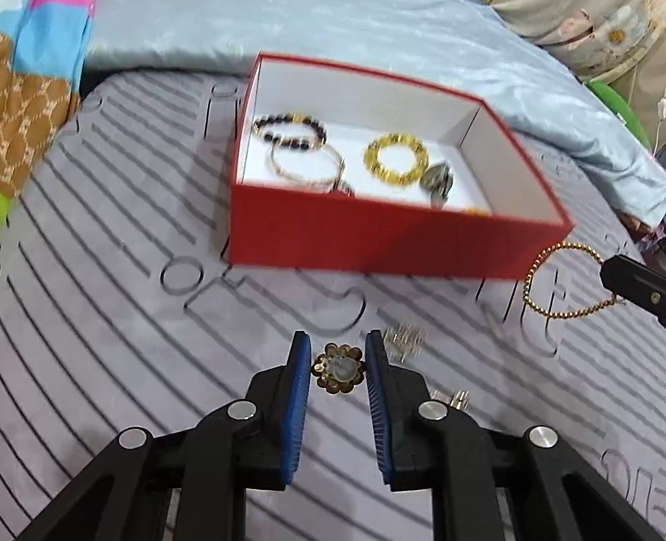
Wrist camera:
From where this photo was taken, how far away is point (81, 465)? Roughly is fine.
Roughly 13 cm.
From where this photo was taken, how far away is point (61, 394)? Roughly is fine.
Roughly 14 cm.
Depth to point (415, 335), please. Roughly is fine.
Roughly 22 cm.
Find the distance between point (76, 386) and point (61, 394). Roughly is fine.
Roughly 1 cm.
